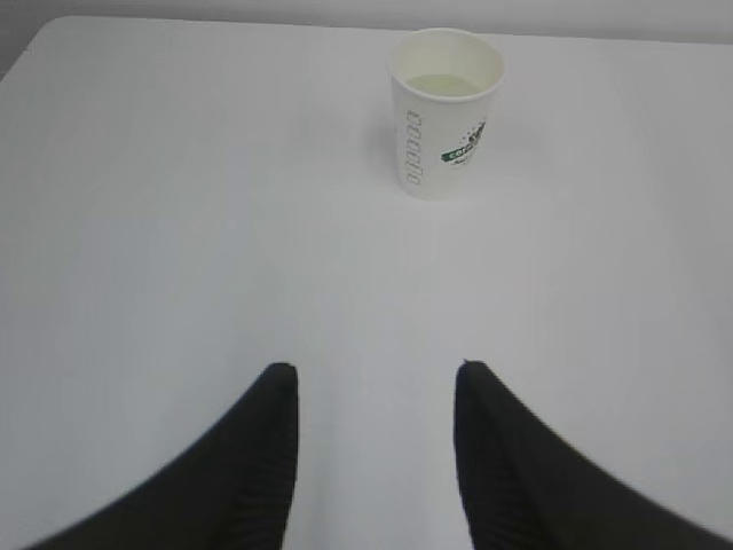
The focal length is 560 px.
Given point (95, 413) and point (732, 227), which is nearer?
point (95, 413)

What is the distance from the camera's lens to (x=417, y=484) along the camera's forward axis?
336 mm

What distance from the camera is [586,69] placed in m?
0.595

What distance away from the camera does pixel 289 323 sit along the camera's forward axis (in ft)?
1.323

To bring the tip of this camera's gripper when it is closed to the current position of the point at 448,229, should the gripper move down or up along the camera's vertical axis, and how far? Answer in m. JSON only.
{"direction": "up", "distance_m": 0.057}

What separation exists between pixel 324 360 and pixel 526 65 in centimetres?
39.9

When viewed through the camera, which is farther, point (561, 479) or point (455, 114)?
point (455, 114)

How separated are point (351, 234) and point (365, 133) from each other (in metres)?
0.124

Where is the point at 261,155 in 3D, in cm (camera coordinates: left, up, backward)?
(9.6, 9.2, -51.4)

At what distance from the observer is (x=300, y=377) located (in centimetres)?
37.8

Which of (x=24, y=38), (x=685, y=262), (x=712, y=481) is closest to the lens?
(x=712, y=481)

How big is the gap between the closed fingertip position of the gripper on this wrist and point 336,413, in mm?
252

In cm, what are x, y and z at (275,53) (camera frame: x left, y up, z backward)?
(9.9, 22.0, -61.3)

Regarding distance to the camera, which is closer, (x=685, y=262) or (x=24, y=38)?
(x=685, y=262)

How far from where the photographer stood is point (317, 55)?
0.610 m

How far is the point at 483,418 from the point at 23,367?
1.260 ft

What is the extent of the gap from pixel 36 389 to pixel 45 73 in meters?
0.368

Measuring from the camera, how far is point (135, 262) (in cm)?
43.6

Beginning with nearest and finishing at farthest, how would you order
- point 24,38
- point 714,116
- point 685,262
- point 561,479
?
point 561,479 → point 685,262 → point 714,116 → point 24,38

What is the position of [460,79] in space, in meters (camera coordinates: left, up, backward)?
(-0.076, 0.142, -0.455)

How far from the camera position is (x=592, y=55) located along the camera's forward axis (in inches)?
24.00

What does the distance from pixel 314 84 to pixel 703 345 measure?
41.6 centimetres

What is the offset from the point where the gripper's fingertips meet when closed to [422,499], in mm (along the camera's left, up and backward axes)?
(-30, -106, -210)

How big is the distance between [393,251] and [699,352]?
8.87 inches

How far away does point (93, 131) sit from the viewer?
532 mm

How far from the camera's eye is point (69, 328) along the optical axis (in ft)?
1.313

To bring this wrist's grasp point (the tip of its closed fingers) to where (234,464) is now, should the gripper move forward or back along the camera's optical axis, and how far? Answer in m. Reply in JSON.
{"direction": "back", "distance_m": 0.040}
